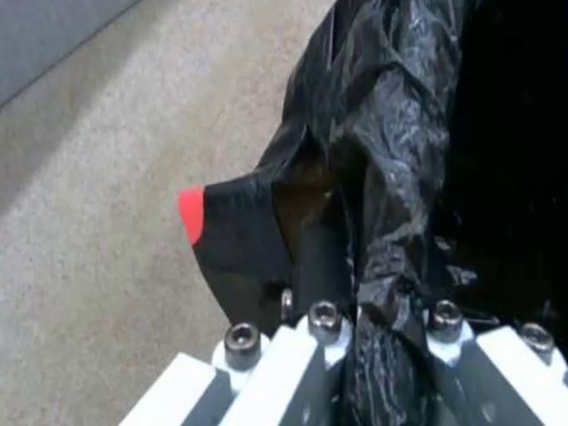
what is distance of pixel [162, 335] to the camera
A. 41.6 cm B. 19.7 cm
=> A
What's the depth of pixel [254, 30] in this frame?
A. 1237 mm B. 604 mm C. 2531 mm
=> B
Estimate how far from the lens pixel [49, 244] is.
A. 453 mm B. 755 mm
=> A
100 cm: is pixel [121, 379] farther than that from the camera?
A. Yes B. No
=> B
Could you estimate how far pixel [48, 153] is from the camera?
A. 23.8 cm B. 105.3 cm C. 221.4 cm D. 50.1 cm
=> D
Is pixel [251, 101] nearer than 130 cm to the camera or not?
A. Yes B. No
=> A
